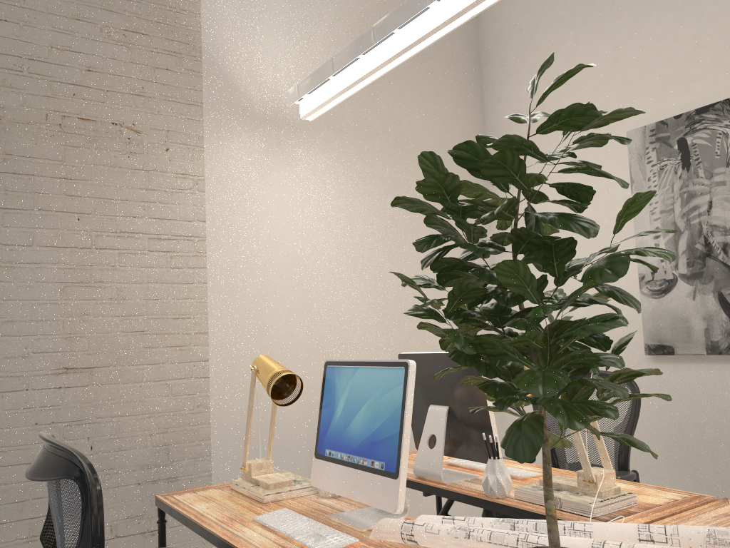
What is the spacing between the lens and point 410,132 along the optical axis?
3944 millimetres

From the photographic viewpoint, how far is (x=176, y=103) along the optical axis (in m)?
3.12

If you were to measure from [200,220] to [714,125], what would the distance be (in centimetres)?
250

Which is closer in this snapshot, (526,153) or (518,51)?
(526,153)

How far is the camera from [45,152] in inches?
109

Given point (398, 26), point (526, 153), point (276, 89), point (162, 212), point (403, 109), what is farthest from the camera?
point (403, 109)

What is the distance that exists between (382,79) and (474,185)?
276 centimetres

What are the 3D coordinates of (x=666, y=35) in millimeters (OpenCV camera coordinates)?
(1542, -1271, 3236)

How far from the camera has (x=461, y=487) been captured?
2274 mm

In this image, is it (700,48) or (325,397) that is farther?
(700,48)

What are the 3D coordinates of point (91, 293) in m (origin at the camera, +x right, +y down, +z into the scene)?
(-1.22, 0.04, 2.82)

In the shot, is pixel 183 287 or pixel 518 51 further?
pixel 518 51

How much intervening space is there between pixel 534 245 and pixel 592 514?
1.14 meters

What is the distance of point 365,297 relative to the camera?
11.9 ft

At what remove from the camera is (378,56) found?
2.57 metres

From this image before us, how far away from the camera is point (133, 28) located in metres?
3.04

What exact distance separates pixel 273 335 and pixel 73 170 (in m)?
1.22

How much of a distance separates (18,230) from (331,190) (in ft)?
5.24

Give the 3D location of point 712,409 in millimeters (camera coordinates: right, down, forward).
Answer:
(1660, 599, 3020)

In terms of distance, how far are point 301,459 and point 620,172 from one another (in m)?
2.31

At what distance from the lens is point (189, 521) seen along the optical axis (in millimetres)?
2049

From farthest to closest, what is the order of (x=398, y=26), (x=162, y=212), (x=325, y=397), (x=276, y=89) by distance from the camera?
(x=276, y=89)
(x=162, y=212)
(x=398, y=26)
(x=325, y=397)

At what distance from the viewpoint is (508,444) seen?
1024 millimetres
